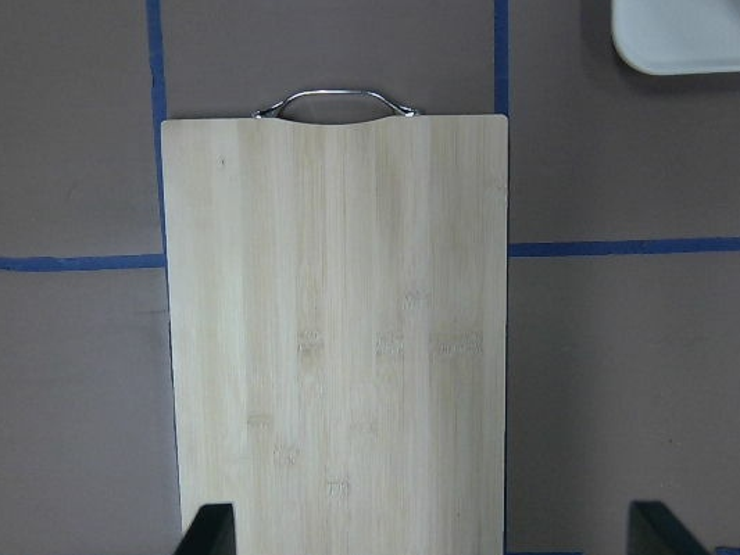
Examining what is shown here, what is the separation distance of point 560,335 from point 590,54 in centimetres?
19.7

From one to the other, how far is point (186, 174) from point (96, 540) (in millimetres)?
292

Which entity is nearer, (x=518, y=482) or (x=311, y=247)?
(x=311, y=247)

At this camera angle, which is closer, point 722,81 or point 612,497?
point 722,81

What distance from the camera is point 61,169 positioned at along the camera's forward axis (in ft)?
1.528

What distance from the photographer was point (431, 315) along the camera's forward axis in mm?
452

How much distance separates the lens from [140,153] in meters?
0.462

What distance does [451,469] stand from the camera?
0.466m

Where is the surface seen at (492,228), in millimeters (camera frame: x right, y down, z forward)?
(84, -34, 445)

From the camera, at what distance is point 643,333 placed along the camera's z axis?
46.4 centimetres

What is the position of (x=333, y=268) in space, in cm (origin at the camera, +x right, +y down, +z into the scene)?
(-2.5, -0.6, 45.1)

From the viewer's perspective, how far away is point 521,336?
1.532 feet

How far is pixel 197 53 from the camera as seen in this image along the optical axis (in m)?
0.453

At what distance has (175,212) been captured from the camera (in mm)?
452

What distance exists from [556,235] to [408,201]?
4.28 inches

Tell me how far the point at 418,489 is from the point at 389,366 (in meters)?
0.094

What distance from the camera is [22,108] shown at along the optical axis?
0.462m

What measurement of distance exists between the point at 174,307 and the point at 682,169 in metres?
0.371

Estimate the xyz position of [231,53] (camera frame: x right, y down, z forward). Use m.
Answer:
(-0.097, -0.156, 0.453)

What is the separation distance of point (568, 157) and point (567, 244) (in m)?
0.061
